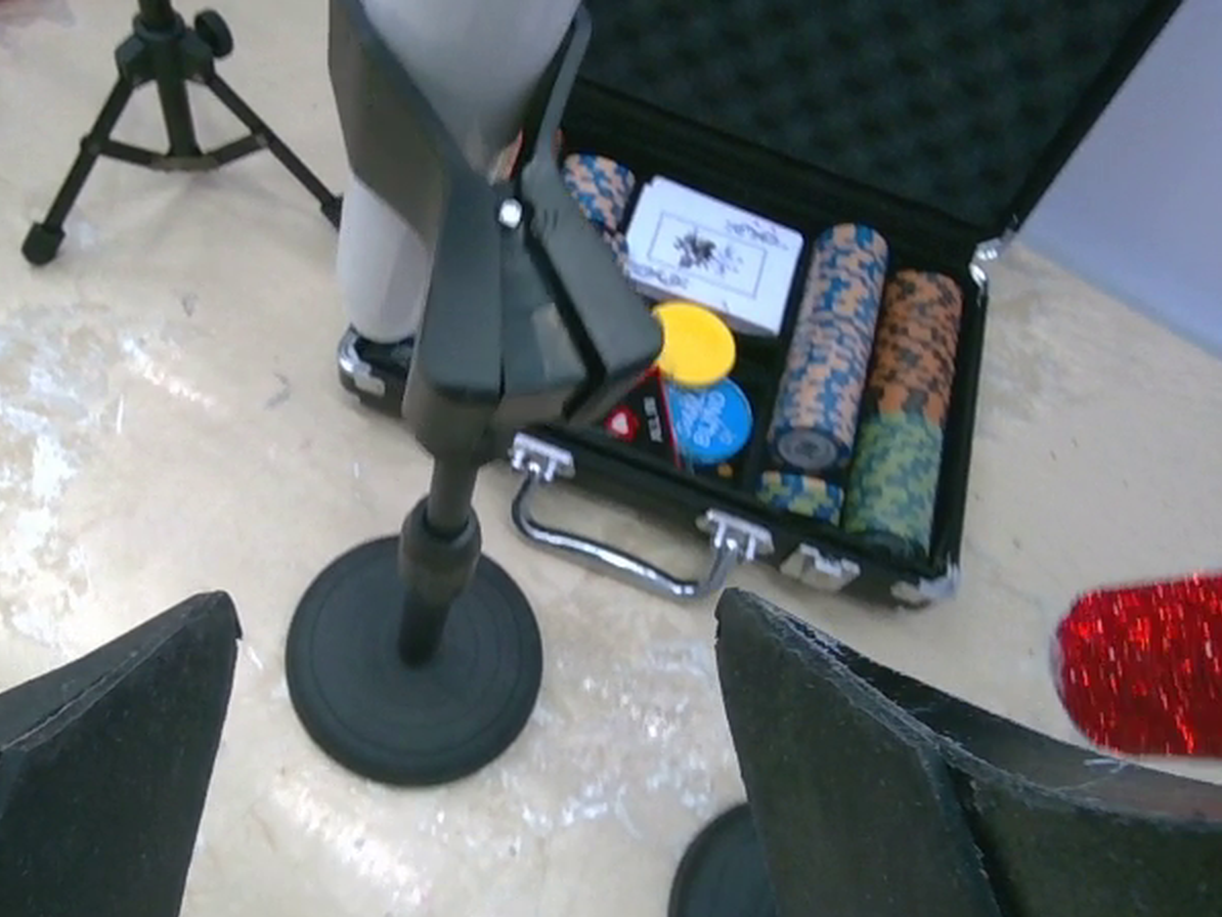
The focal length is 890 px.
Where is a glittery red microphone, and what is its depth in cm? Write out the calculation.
Location: (1202, 660)
Edge pixels: (1191, 576), (1191, 758)
Size in the image = 758 − 576 = 182 px
True size ≈ 3.6 cm
Distance from the camera = focal length × true size / size in the image = 890 × 3.6 / 182 = 17.6 cm
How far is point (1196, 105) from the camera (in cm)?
47.4
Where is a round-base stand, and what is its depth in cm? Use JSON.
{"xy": [416, 656], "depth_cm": 36.0}
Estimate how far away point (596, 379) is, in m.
0.140
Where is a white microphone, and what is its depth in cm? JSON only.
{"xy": [383, 271], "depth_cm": 22.6}
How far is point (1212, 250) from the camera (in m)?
0.520
